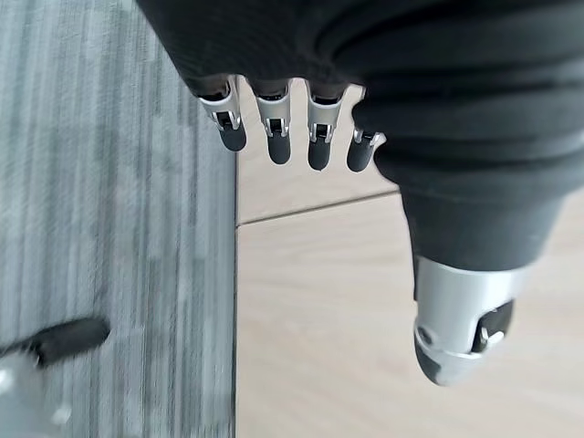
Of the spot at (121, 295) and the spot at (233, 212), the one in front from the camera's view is the spot at (121, 295).
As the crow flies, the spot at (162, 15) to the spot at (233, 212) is 0.68 meters.
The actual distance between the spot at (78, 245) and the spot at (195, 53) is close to 0.59 meters.
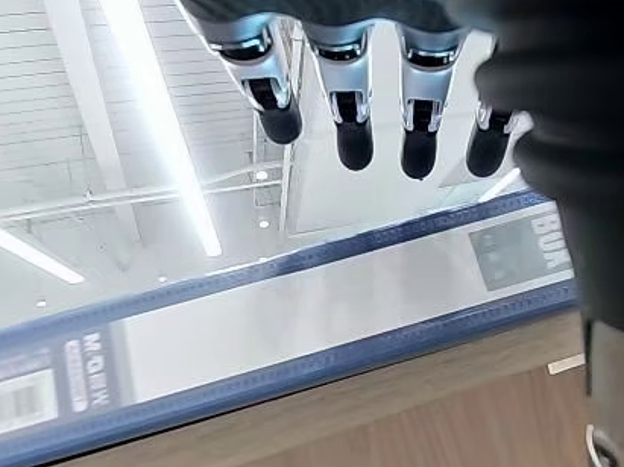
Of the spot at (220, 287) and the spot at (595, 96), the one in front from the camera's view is the spot at (595, 96).
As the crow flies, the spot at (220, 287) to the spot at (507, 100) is 0.12 meters.
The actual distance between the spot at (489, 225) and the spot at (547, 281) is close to 0.03 meters.
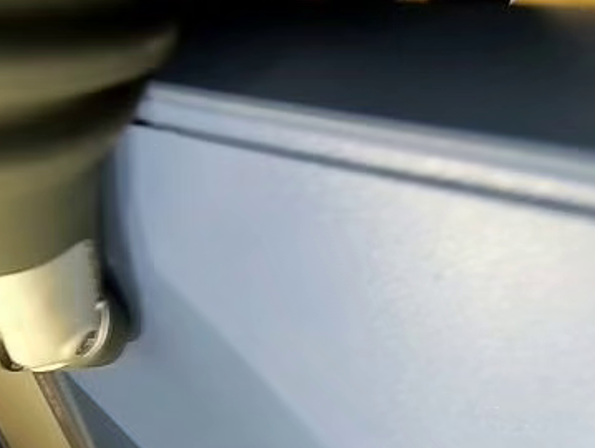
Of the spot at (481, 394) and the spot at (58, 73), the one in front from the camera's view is the spot at (58, 73).
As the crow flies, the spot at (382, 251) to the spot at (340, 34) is 0.03 meters.
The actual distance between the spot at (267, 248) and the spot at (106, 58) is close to 0.03 meters.
